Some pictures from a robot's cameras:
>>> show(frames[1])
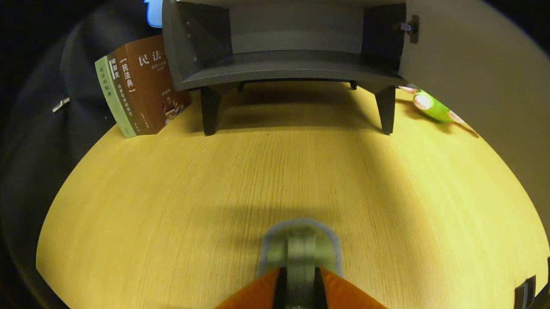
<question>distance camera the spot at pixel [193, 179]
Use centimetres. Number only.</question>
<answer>28.0</answer>
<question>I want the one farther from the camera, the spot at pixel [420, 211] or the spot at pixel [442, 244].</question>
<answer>spot at pixel [420, 211]</answer>
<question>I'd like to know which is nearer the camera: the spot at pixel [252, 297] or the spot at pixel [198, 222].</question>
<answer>spot at pixel [252, 297]</answer>
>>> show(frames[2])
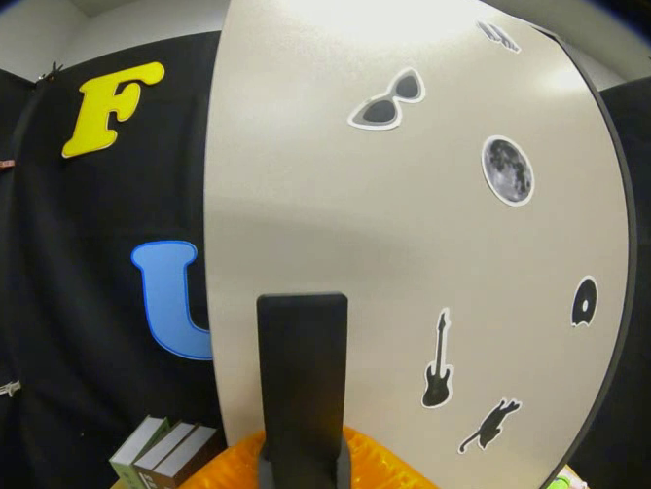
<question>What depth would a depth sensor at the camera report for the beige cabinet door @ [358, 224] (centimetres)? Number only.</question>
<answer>14.9</answer>
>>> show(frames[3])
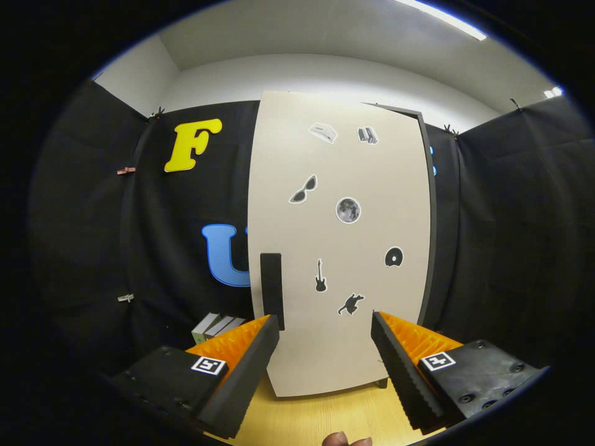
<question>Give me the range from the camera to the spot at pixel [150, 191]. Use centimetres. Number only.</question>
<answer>74.3</answer>
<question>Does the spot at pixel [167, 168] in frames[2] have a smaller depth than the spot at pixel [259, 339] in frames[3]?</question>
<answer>no</answer>
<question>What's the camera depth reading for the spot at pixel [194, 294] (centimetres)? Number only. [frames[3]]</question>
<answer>72.0</answer>
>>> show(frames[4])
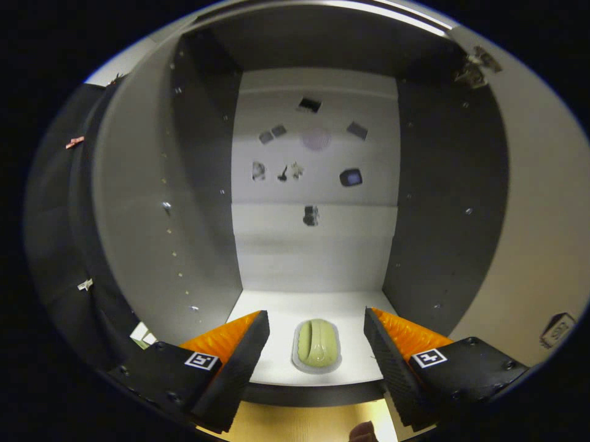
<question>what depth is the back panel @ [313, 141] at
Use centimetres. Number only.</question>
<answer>35.9</answer>
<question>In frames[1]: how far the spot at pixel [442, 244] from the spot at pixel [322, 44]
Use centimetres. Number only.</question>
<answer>59.4</answer>
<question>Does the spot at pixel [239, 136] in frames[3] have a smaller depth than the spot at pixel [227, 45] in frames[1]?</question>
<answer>no</answer>
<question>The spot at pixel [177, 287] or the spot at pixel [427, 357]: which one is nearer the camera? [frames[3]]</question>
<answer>spot at pixel [427, 357]</answer>
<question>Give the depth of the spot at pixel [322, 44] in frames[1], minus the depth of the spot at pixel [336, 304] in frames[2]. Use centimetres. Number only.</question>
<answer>39.1</answer>
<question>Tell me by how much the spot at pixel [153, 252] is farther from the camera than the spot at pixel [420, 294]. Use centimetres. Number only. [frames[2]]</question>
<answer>51.0</answer>
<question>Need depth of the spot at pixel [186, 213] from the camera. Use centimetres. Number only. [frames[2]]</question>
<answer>68.8</answer>
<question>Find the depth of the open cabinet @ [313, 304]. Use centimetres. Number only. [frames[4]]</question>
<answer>37.4</answer>
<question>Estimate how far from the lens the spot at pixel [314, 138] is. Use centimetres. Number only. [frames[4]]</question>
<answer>35.8</answer>
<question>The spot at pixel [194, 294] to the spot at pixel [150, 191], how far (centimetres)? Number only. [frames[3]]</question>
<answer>55.5</answer>
